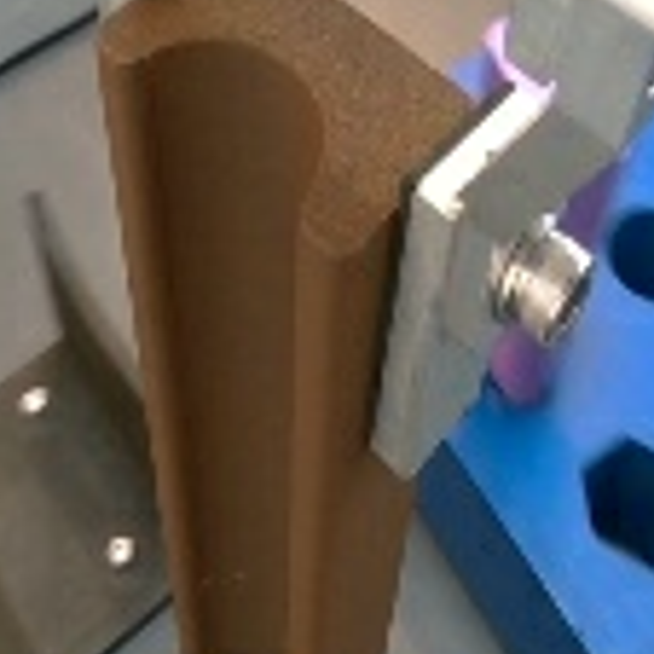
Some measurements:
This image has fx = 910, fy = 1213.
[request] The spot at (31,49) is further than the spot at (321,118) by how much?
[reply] 0.421 meters.
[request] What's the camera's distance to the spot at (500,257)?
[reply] 0.109 meters.
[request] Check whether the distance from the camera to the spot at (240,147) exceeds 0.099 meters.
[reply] Yes.
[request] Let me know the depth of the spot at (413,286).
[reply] 0.115 meters.
